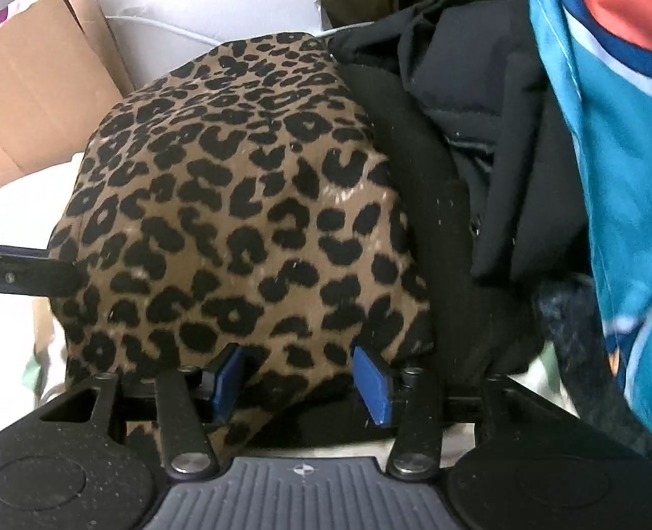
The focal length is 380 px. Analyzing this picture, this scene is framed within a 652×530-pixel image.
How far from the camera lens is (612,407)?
0.135 metres

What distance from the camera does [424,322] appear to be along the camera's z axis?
0.156 m

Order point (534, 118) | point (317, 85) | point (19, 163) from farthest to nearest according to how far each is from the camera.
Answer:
point (19, 163) > point (317, 85) > point (534, 118)

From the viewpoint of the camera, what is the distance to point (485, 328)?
15.8 cm

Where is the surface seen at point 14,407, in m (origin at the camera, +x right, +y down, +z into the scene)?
(-0.192, 0.089, 0.160)

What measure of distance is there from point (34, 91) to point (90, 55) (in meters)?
0.083

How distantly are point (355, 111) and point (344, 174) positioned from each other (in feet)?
0.205

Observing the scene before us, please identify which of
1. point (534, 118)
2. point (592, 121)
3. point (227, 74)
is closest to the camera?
point (592, 121)

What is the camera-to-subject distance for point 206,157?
18.6cm

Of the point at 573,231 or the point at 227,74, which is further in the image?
the point at 227,74

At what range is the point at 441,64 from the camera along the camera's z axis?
0.742ft

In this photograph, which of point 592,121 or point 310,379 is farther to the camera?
point 310,379

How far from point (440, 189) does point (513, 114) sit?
6.5 centimetres

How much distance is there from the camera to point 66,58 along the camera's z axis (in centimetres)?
25.4

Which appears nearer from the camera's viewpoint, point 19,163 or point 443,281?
point 443,281

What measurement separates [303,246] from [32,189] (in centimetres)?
32.4

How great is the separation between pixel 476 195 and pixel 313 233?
0.100 m

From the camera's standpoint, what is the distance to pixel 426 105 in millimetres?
243

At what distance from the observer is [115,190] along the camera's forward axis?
0.174m

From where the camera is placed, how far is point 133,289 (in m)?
0.155

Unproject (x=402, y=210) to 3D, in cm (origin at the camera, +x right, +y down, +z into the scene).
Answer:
(3.6, -2.6, 17.4)

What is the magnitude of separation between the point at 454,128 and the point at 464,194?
0.058 m

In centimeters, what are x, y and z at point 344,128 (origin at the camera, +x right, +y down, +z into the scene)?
(1.1, -7.5, 19.8)
